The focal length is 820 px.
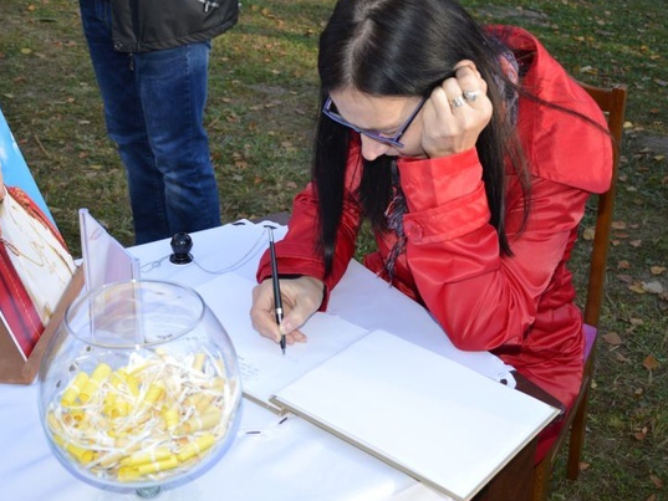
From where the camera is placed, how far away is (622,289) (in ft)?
12.5

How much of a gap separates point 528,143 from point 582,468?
1.56 metres

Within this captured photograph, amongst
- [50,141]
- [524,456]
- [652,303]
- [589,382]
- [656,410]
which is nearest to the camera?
[524,456]

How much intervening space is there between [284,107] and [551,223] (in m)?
4.03

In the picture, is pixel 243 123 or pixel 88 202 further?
pixel 243 123

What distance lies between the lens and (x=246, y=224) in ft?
6.50

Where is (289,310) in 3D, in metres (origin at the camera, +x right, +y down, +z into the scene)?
(-0.09, 0.11, 1.57)

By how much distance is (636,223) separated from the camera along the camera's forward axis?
14.4 ft

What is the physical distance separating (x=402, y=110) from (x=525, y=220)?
0.36 m

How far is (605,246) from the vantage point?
2.20 m

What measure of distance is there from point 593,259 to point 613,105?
43cm

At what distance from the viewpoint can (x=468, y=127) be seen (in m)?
1.56

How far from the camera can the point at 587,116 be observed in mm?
1703

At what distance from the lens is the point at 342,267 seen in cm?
181

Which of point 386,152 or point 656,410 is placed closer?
point 386,152

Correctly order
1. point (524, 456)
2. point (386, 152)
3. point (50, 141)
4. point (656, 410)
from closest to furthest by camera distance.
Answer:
point (524, 456), point (386, 152), point (656, 410), point (50, 141)

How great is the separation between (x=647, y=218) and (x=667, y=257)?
1.37ft

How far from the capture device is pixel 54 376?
102 centimetres

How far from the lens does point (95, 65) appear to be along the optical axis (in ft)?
9.61

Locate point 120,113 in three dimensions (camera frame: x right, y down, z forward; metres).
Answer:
(-0.76, -0.49, 2.94)

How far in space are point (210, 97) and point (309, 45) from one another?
1.50 meters

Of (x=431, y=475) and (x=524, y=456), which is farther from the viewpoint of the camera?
(x=524, y=456)

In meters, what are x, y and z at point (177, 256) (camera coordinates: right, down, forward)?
(-0.34, 0.01, 1.77)
